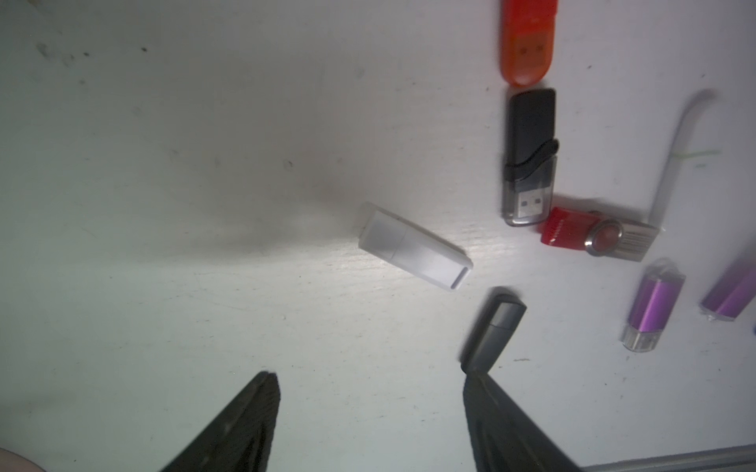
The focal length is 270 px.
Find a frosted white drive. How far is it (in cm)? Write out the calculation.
Position in the image: (415, 251)
Edges: (365, 225), (466, 274)
Apparent span = sqrt((466 - 365)^2 + (274 - 225)^2) = 112 px
True span ≈ 5.5 cm
Depth = focal length * true span / apparent span = 270 * 5.5 / 112 = 13.3 cm
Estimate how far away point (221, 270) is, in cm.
13.3
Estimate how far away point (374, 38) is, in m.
0.10
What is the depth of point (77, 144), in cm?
10.9
